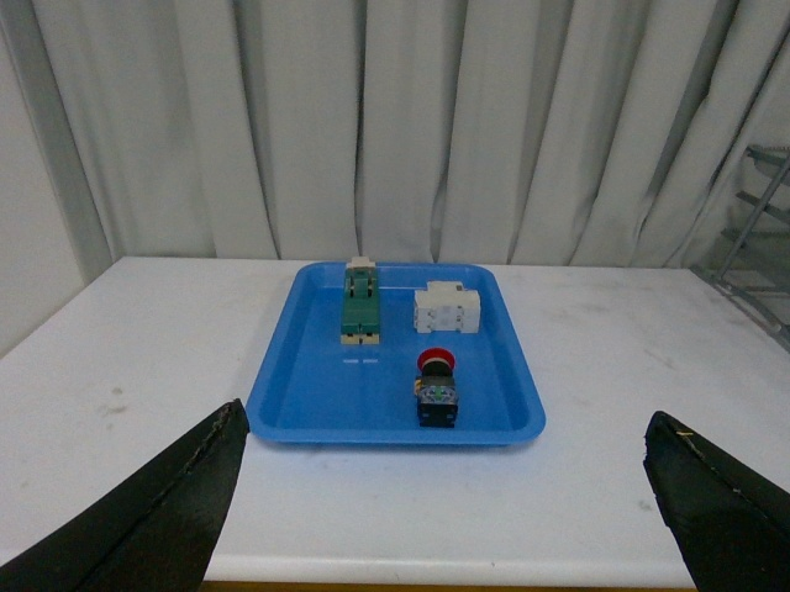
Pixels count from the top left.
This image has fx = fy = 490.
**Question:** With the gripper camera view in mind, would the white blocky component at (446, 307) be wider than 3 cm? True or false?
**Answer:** True.

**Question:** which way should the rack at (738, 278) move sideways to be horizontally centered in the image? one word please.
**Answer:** Left.

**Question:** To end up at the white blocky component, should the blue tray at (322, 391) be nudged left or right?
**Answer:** Right.

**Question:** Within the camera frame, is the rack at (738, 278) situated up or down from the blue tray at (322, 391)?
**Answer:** Up.

